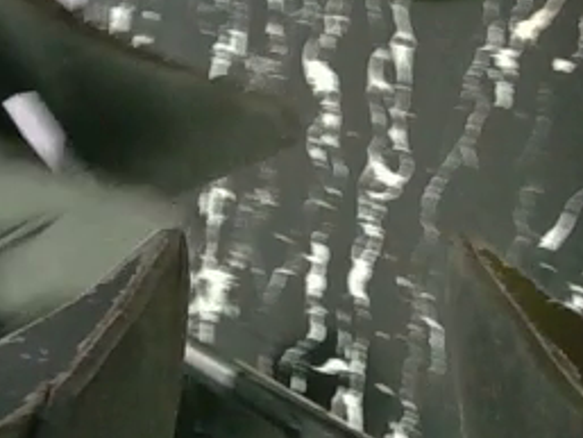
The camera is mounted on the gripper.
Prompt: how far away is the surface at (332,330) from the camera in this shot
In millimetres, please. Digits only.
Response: 478

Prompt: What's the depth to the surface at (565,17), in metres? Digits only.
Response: 0.37

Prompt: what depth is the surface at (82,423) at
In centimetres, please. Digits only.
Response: 9

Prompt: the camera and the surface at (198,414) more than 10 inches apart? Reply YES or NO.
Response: YES.

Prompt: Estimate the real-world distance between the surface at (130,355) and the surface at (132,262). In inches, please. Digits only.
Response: 1

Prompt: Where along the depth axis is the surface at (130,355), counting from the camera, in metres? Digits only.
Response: 0.11

